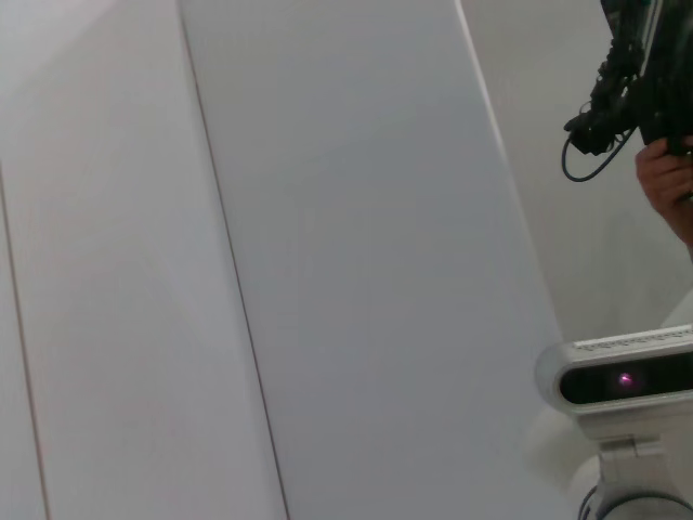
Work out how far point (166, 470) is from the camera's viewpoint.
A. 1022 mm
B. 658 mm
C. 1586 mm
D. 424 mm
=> B
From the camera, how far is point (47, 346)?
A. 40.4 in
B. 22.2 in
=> B
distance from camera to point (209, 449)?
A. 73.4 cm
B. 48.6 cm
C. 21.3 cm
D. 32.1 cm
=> A
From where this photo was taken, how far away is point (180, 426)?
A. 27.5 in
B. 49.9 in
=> A
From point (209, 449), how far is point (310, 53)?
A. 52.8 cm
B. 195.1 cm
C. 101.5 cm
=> A
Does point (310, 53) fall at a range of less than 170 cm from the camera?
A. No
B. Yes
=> B
